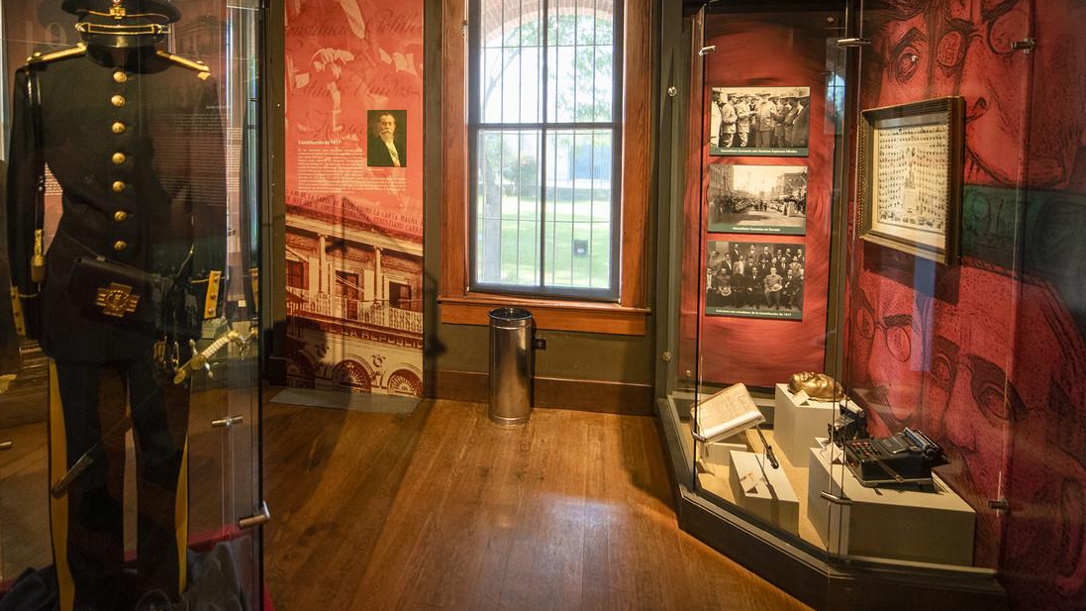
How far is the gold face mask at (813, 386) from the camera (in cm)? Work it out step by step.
Edge pixels: (788, 381), (845, 394)
Physical size ≈ 20.2 cm
Size in the image = √((845 − 788)² + (394 − 381)²) = 58 px
Focal length ≈ 740 px
Depth = focal length × physical size / size in the image = 740 × 20.2 / 58 = 257.7 cm
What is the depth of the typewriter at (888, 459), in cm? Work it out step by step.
Edge pixels: (843, 454), (947, 461)
Physical size ≈ 33.4 cm
Size in the image = √((947 − 843)² + (461 − 454)²) = 104 px
Depth = focal length × physical size / size in the image = 740 × 33.4 / 104 = 237.7 cm
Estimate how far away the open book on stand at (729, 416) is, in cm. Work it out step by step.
Edge pixels: (693, 433), (755, 402)
Physical size ≈ 27.3 cm
Size in the image = √((755 − 693)² + (433 − 402)²) = 69 px
Depth = focal length × physical size / size in the image = 740 × 27.3 / 69 = 292.8 cm
